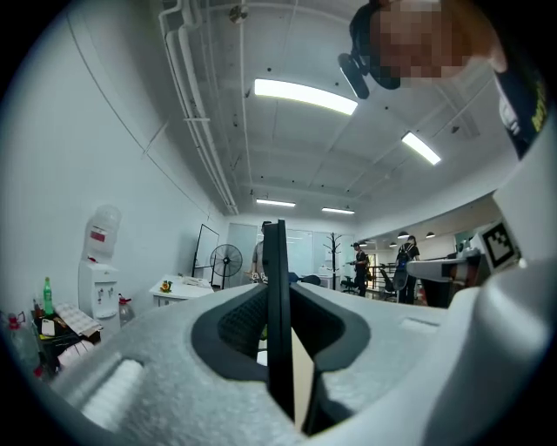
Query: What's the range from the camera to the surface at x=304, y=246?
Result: approximately 5043 millimeters
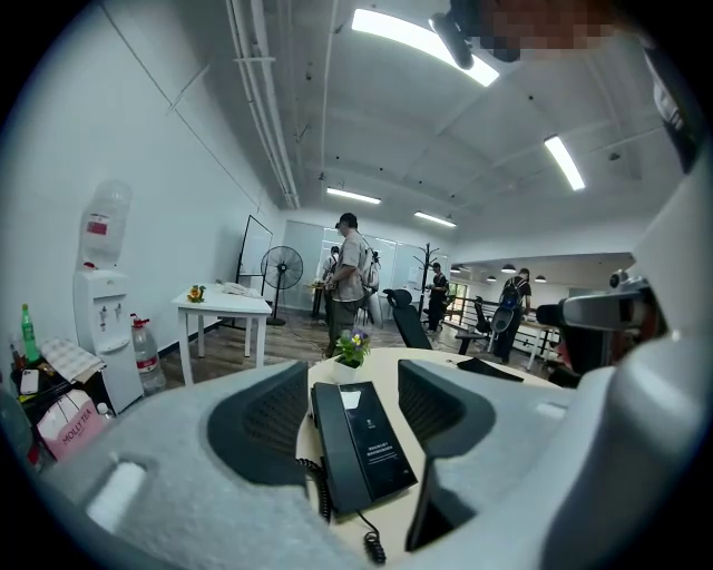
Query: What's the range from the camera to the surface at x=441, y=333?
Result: approximately 4094 millimeters
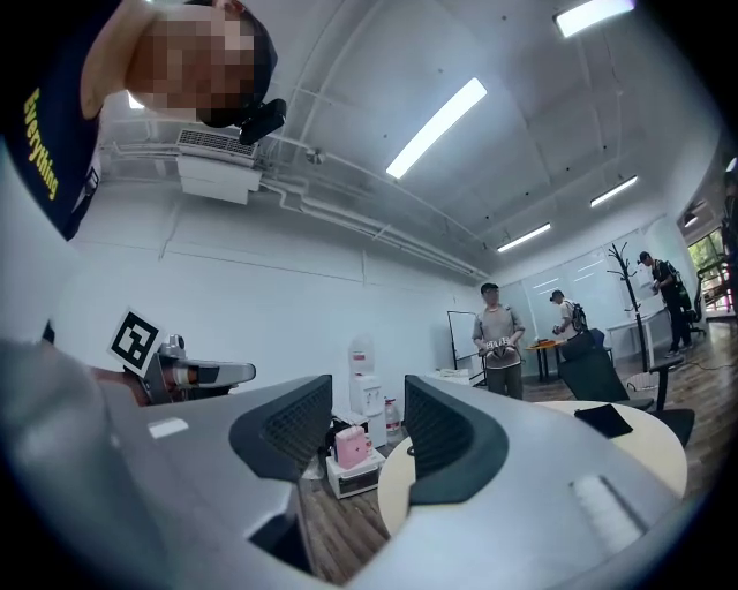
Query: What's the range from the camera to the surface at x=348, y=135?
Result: approximately 1822 millimeters
